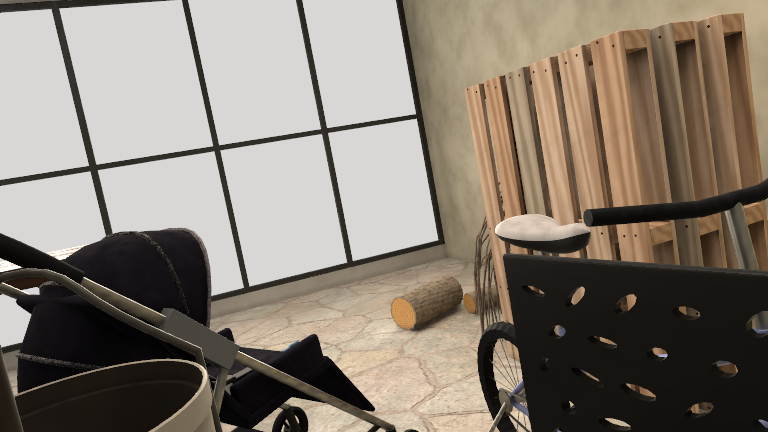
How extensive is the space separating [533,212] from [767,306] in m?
1.39

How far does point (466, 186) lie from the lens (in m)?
3.88

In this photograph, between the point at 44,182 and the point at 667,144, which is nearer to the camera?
the point at 667,144

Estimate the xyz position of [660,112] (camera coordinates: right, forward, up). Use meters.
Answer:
(0.767, 1.470, 0.287)

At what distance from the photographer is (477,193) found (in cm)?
375.3

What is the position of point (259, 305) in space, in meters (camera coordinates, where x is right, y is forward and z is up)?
(-0.926, 3.942, -0.666)

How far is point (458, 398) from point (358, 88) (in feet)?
9.41

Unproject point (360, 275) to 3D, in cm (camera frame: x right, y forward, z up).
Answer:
(-18.6, 419.5, -47.1)

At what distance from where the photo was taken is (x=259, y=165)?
155.82 inches

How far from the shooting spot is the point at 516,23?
2.95m

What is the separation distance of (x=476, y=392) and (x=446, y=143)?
2436 millimetres

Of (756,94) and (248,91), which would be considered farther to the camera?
(248,91)

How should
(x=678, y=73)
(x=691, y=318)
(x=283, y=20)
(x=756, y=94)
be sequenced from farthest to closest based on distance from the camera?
(x=283, y=20), (x=756, y=94), (x=678, y=73), (x=691, y=318)

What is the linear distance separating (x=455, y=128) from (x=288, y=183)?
1.32 meters

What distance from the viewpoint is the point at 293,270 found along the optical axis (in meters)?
4.07

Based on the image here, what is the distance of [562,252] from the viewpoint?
1104mm

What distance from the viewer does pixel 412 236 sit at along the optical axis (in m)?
4.39

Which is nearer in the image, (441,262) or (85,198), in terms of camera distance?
(85,198)

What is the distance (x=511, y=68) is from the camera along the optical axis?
307.7 cm

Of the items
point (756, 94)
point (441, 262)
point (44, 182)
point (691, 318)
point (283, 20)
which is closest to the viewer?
point (691, 318)

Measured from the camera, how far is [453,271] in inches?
153.73

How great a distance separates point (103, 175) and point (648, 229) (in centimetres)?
343.1

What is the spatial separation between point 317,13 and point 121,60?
1.44 meters
